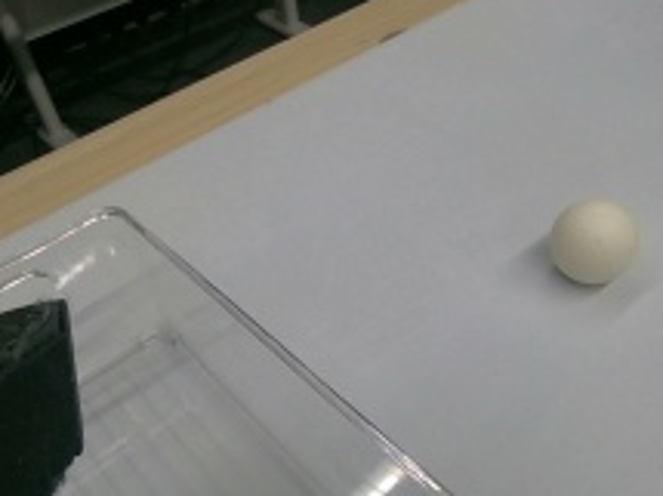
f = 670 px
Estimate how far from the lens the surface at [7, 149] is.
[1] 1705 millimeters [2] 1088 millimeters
1

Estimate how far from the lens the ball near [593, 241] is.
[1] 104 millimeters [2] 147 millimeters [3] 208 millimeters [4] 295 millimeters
4

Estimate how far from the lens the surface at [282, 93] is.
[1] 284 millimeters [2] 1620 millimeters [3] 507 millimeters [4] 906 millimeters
3

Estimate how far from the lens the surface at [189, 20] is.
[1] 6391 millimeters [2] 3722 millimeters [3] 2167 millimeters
3

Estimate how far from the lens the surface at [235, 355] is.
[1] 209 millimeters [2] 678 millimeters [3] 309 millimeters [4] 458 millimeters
3

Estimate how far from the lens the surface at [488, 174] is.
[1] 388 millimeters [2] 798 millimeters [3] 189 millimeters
1

